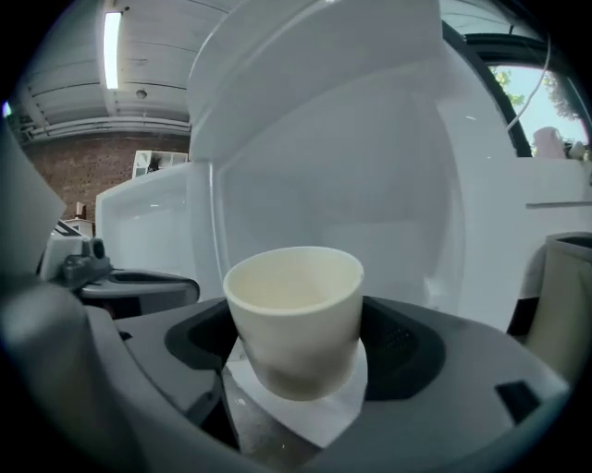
What's the depth to the spot at pixel (292,286)? Reply in plain English. Answer: Roughly 9.3 cm from the viewpoint.
What's the depth to the spot at pixel (280,337)? Reply in plain English. Answer: Roughly 4.9 cm from the viewpoint.
What's the depth to the spot at pixel (377,256)? Reply in plain English. Answer: Roughly 20.9 cm from the viewpoint.
What's the depth to the spot at pixel (305,242)? Reply in plain English. Answer: Roughly 26.0 cm from the viewpoint.
What's the depth to the spot at pixel (178,207)? Reply in plain English. Answer: Roughly 19.0 cm from the viewpoint.
